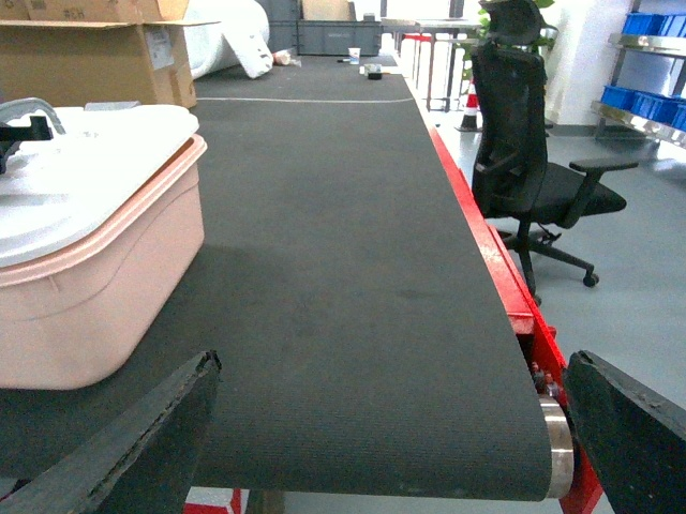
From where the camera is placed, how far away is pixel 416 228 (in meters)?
0.651

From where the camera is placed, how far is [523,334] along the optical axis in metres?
0.464

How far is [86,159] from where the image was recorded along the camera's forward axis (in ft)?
1.317

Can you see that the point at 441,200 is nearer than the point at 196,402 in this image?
No

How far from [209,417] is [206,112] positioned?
4.543 ft

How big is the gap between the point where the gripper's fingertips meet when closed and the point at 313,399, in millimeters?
287

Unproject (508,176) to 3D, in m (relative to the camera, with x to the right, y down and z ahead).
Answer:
(0.636, -0.366, 1.726)

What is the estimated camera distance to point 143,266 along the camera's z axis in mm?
396

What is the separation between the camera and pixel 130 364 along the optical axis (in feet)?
1.304

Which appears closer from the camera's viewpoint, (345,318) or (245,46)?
(345,318)

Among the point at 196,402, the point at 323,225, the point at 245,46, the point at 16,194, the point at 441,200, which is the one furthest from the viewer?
the point at 245,46

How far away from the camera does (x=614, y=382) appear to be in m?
0.083

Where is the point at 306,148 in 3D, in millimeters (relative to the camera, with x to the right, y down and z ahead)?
(-105, -277, 1001)

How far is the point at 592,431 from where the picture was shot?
9.0 centimetres

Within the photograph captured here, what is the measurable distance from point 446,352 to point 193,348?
0.808ft

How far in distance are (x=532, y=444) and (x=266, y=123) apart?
1.085 m

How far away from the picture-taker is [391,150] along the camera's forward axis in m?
0.987

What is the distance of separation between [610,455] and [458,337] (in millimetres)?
355

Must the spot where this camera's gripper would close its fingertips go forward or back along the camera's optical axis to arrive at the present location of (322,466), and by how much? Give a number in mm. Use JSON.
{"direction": "forward", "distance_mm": 238}

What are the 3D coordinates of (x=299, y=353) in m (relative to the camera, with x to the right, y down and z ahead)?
(-0.050, 0.084, 0.413)

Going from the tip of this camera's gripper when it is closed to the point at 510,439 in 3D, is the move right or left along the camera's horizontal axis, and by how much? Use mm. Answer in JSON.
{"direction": "right", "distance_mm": 122}

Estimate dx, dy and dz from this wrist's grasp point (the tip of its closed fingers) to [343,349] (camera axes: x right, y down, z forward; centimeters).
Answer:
(-1.6, 5.8, 31.7)

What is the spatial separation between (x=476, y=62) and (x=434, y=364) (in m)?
1.572

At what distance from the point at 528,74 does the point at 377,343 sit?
4.200 feet

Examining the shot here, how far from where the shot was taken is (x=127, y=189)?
0.348 m

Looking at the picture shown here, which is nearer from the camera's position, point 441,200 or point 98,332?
point 98,332

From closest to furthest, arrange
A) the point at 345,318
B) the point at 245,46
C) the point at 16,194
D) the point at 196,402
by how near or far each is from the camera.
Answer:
the point at 196,402 → the point at 16,194 → the point at 345,318 → the point at 245,46
